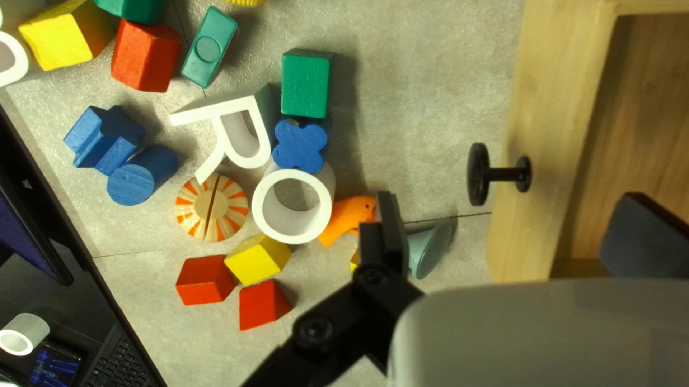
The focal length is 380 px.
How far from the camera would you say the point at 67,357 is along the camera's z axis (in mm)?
737

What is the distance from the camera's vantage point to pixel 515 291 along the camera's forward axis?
3.15 inches

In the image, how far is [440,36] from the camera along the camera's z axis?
0.880ft

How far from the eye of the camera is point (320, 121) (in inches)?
10.73

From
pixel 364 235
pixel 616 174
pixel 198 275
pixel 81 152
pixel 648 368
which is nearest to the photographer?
pixel 648 368

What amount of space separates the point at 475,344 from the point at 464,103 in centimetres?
24.8

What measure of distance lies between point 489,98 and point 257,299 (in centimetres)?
27.3

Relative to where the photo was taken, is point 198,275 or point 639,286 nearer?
point 639,286

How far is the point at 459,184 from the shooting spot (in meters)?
0.320

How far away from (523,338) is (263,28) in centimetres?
26.5

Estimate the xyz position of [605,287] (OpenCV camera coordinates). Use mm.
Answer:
(55, 19, 81)

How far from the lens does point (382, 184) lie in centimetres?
32.4

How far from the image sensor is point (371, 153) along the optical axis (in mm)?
312

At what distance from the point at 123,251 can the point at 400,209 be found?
0.272 m

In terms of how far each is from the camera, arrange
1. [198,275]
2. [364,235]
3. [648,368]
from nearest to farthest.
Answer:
[648,368] < [364,235] < [198,275]

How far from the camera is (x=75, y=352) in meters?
0.737

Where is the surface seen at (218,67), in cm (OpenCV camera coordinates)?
(-8.8, -8.9, 26.7)

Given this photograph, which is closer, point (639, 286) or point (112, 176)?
point (639, 286)

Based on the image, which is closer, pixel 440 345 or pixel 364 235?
pixel 440 345

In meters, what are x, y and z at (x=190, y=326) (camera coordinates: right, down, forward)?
(-0.168, 0.143, 0.420)

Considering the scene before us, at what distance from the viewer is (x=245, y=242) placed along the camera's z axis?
0.349 meters

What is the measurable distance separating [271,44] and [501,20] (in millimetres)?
160

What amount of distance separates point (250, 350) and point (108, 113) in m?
0.285
